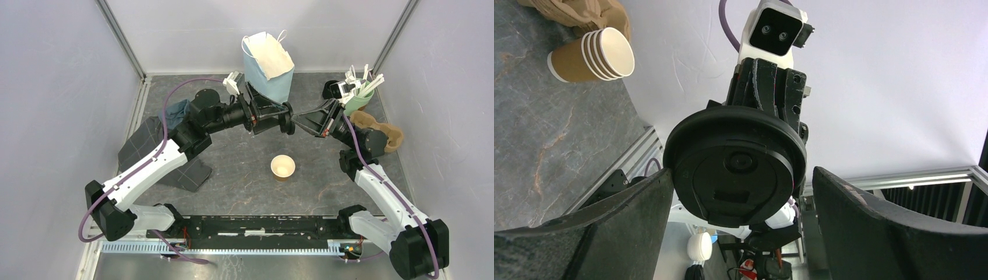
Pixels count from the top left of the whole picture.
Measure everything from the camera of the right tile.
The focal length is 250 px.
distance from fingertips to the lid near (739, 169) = 0.3in.
